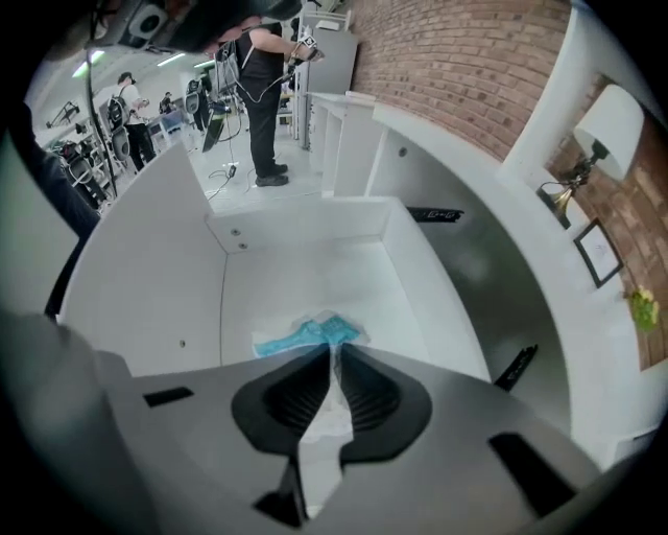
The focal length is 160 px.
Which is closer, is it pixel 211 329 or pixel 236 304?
pixel 211 329

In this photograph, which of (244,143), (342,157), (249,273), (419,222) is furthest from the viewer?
(244,143)

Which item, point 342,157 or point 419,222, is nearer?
point 419,222

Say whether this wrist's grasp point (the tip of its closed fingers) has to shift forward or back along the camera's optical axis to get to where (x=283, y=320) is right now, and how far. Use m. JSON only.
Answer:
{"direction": "forward", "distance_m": 0.094}

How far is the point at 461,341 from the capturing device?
0.141 meters

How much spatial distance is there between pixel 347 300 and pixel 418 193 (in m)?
0.232

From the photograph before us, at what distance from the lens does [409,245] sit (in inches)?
8.60

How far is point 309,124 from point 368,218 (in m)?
2.074

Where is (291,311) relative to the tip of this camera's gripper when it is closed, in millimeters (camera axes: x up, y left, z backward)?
(-7, 55, -100)

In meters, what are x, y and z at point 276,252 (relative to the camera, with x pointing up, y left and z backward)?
(0.025, 0.099, -0.245)

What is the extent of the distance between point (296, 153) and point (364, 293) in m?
2.142

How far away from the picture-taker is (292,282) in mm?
227

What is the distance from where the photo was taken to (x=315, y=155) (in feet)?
4.157

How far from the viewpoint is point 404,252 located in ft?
0.754

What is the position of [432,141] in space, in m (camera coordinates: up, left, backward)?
(0.099, -0.075, -0.093)

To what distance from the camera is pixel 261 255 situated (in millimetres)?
240

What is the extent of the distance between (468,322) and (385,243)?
177mm

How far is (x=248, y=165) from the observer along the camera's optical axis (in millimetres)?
1479

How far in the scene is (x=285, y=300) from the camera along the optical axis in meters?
0.214

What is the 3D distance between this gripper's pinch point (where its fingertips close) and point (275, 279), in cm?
15.1

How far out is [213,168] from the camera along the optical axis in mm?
1447

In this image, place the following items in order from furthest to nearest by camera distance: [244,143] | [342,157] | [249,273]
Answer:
[244,143]
[342,157]
[249,273]

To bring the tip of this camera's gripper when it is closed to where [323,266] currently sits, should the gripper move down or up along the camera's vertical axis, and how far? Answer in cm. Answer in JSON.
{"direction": "up", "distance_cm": 5.4}

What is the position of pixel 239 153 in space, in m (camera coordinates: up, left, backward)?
(1.563, 1.329, -1.663)

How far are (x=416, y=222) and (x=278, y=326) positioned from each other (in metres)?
0.325

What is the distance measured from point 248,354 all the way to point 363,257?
222mm

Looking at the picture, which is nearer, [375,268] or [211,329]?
[211,329]
